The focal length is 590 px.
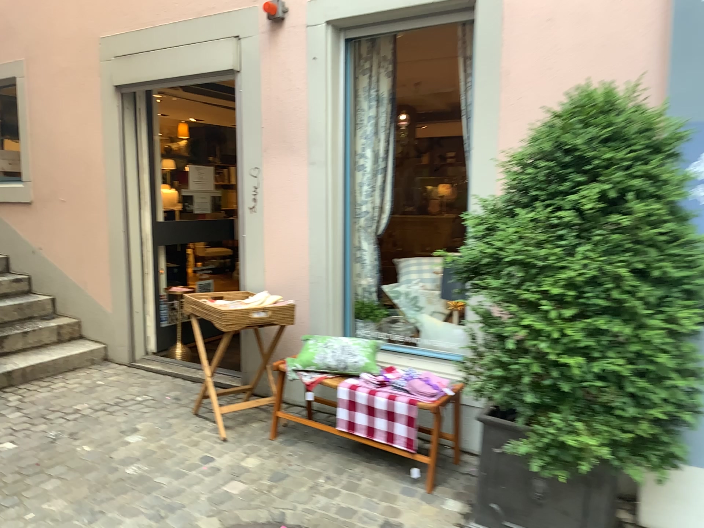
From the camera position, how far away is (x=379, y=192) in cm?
383

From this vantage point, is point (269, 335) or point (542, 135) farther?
point (269, 335)

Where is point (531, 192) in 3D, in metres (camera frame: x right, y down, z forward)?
(0.68, -0.26, 2.15)

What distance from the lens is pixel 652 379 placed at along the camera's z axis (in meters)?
1.95

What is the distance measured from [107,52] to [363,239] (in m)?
2.53

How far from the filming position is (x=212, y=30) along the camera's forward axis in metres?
3.98

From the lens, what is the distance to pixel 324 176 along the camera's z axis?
11.8 ft

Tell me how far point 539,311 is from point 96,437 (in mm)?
2576

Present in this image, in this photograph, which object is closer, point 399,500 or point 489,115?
point 399,500

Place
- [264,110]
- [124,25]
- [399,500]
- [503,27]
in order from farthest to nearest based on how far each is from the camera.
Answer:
[124,25] → [264,110] → [503,27] → [399,500]

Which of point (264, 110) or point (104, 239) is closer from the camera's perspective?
point (264, 110)

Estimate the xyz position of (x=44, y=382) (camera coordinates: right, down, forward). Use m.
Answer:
(-2.20, 0.86, 4.27)

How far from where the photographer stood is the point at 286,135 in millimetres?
3730

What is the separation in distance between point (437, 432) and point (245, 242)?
73.4 inches

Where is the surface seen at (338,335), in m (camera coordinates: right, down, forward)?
(-0.05, 0.45, 3.72)

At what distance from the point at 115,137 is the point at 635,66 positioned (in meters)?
3.70

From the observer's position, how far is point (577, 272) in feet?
6.18

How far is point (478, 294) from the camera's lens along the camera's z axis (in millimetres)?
2379

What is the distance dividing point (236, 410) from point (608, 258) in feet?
8.10

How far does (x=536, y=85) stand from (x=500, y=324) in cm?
140

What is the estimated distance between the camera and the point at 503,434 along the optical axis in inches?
96.3

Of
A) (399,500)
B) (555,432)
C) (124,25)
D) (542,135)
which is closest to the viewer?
(555,432)

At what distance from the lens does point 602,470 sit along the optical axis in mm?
2205
